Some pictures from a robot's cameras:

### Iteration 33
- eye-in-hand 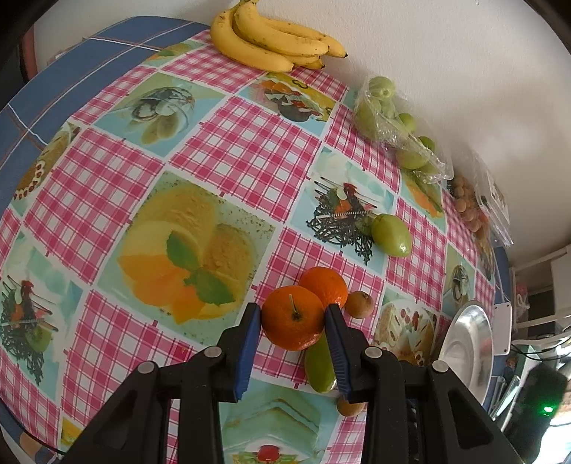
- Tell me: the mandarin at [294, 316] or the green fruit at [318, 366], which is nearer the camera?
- The mandarin is closer.
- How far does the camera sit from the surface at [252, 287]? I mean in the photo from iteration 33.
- Approximately 18cm.
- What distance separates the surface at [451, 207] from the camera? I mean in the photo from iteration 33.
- Its depth is about 36cm.

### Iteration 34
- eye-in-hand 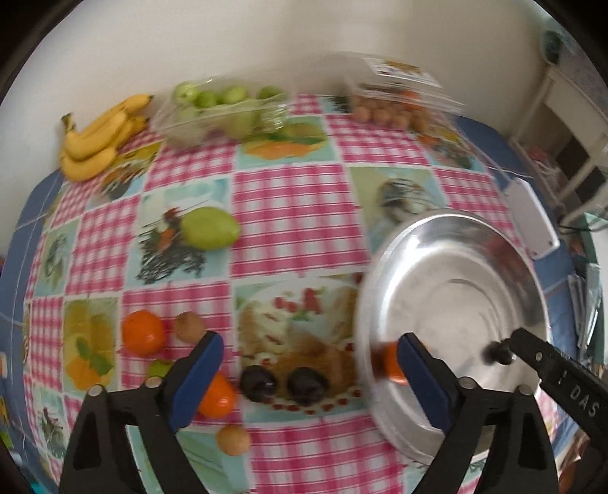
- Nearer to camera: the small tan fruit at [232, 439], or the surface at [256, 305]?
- The small tan fruit at [232, 439] sits closer.
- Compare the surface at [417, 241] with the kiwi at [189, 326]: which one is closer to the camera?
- The kiwi at [189, 326] sits closer.
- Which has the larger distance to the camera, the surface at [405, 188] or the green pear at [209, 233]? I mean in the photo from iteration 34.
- The surface at [405, 188], I'd say.
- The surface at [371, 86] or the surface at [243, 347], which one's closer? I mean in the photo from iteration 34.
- the surface at [243, 347]
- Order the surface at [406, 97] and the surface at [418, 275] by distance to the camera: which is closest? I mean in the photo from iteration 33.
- The surface at [418, 275] sits closer.
